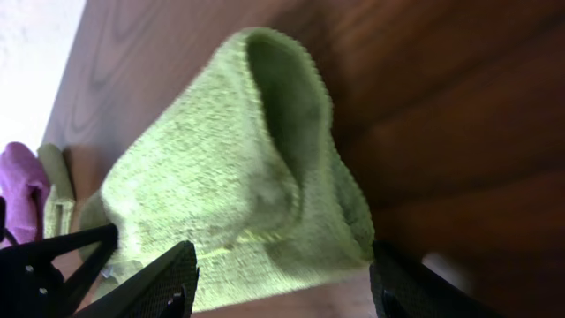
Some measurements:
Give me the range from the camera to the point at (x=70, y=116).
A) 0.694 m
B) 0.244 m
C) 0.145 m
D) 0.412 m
D
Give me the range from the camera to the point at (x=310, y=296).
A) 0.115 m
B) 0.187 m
A
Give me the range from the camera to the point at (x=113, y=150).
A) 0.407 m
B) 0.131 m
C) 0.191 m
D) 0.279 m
D
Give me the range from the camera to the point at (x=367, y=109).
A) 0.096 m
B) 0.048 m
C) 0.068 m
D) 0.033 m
A
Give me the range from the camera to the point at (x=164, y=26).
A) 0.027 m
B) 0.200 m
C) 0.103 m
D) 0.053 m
B
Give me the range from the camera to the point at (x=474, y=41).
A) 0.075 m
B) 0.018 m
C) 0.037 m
A
